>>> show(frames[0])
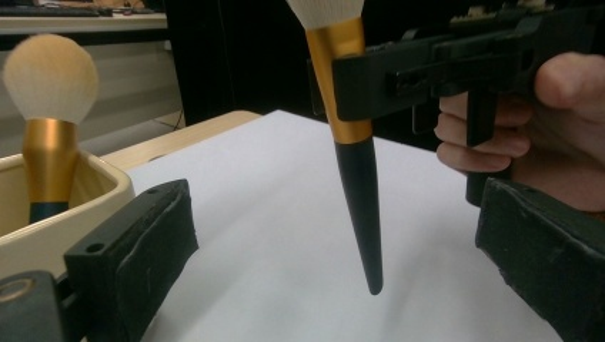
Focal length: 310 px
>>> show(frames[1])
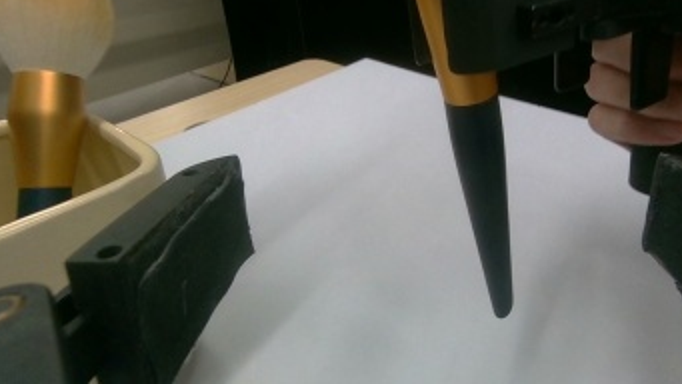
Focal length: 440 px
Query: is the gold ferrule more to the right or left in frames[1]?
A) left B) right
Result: A) left
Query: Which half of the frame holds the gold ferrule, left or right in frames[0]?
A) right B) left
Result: B) left
